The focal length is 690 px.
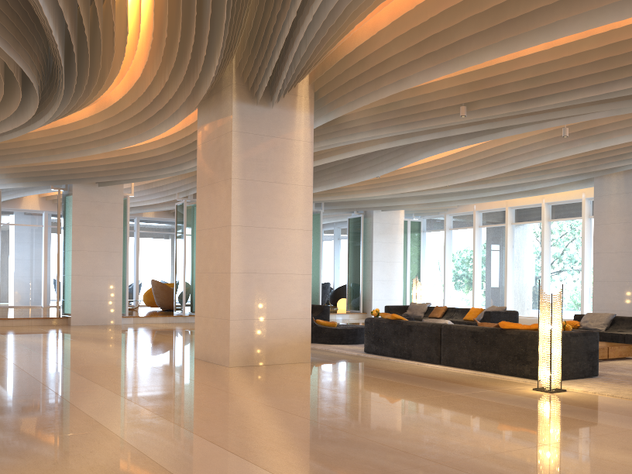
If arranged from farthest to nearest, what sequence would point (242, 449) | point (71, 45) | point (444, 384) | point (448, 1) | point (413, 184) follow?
point (413, 184), point (71, 45), point (444, 384), point (448, 1), point (242, 449)

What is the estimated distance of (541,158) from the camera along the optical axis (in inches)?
517

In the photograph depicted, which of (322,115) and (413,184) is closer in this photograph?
(322,115)

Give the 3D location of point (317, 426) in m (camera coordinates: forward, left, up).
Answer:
(5.30, -0.01, -1.48)

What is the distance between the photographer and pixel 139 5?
27.3ft

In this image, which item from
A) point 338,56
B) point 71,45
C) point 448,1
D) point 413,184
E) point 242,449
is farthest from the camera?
point 413,184

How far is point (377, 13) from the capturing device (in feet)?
25.5

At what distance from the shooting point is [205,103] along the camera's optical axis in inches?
397

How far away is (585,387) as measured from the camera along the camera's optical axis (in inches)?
289

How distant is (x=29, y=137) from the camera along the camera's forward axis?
1367cm

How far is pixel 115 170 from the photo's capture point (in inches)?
641

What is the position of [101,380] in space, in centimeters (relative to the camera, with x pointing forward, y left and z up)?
(773, 241, -161)

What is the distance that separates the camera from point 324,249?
2973 centimetres

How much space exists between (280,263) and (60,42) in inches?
150

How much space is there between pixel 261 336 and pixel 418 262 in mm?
15021

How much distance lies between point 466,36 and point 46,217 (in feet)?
66.5

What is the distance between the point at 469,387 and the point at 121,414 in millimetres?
3702

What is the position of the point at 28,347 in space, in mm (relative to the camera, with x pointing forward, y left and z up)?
(11562, 4786, -1844)

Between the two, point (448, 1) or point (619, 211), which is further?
point (619, 211)

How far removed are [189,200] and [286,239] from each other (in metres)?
10.5

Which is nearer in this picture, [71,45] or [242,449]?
[242,449]

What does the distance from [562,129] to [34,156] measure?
10.1m

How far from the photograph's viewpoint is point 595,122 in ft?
36.7
